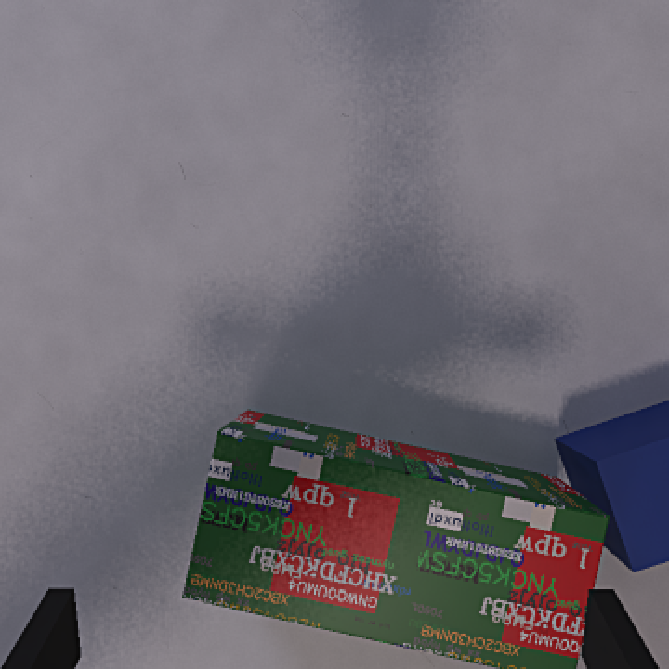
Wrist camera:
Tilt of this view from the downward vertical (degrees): 2°
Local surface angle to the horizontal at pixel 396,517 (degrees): 0°
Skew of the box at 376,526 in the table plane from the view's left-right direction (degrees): 12°
